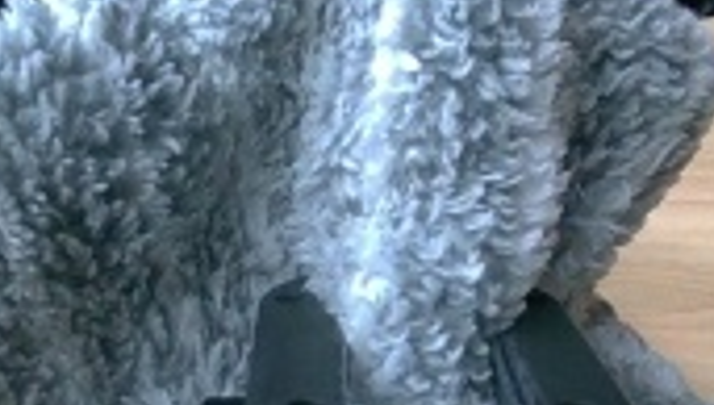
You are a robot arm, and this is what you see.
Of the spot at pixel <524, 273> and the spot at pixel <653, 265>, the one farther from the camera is the spot at pixel <653, 265>.
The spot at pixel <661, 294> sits 34.0 cm from the camera.
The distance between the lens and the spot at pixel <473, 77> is 8.9 cm.
